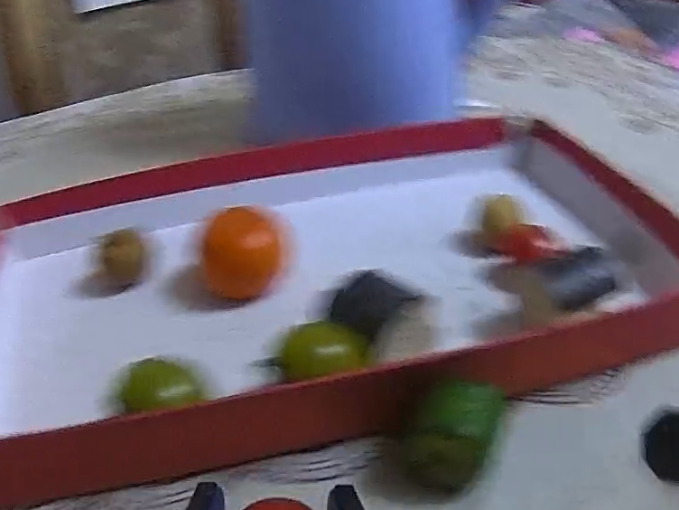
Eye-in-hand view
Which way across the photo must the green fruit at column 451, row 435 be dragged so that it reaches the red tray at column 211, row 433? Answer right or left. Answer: left
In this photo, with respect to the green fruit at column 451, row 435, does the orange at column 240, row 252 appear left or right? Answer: left
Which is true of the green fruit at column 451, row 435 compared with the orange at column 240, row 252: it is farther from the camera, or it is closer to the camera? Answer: closer
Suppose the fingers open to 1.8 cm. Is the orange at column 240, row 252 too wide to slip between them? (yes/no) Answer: yes
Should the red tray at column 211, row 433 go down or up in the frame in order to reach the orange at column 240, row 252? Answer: up
